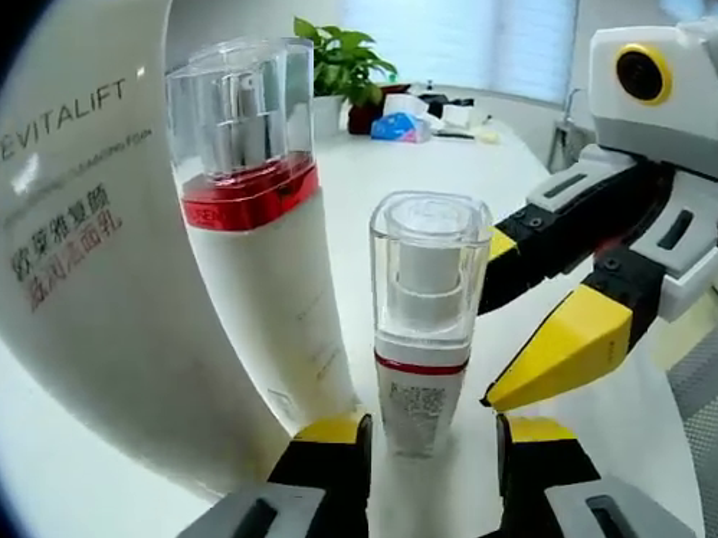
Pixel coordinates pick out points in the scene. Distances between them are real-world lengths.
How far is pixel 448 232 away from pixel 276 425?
0.089 metres

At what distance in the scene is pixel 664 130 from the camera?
66 mm

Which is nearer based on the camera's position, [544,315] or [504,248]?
[504,248]

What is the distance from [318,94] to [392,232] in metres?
0.778

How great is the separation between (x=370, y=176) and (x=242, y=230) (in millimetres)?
432

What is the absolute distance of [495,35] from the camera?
1407 millimetres

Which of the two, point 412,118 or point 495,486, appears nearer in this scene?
point 495,486

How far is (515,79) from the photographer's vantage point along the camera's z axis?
1532mm

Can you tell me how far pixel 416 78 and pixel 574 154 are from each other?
3.765 ft

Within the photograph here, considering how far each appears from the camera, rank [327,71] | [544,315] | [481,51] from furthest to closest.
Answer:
[481,51] → [327,71] → [544,315]

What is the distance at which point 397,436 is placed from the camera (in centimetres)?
11.1

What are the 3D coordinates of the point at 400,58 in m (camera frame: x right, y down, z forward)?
(0.198, -1.430, 1.694)

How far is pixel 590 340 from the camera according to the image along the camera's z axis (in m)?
0.062

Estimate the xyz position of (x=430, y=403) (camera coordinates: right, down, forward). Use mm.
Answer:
(21, 42, 87)

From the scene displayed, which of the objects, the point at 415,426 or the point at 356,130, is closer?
the point at 415,426

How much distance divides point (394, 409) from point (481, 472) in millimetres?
71

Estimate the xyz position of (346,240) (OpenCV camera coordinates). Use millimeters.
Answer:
(-13, -28, 307)

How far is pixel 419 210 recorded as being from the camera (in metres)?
0.073

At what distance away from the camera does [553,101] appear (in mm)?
1511

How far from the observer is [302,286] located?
3.69 inches

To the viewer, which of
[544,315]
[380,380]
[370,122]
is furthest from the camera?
[370,122]

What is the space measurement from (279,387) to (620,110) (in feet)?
0.631

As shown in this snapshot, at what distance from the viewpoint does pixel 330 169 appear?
53.0 centimetres
